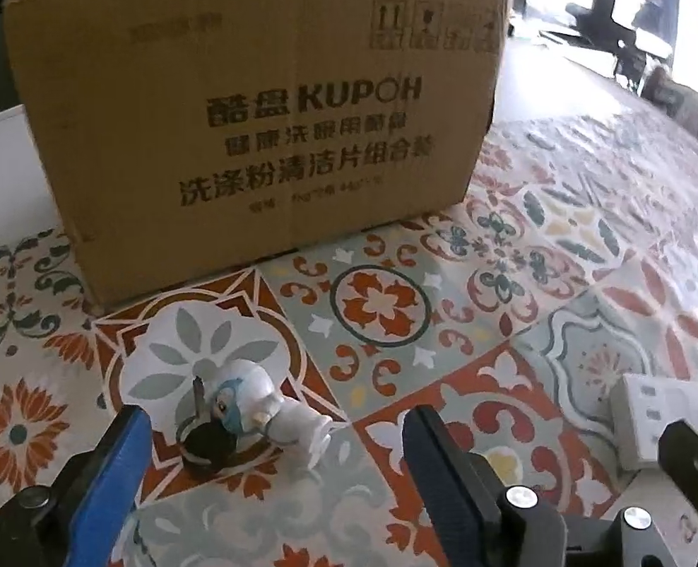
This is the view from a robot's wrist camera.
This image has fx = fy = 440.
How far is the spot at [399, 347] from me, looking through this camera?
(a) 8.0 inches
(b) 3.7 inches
a
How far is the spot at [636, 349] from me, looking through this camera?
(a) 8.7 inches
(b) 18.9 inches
a
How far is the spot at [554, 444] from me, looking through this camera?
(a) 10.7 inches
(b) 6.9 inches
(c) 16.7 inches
b
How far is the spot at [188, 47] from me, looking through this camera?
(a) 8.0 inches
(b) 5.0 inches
b
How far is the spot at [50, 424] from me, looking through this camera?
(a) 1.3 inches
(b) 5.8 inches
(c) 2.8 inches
b
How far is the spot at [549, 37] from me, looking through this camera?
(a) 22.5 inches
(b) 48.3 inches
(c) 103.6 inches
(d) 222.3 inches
c
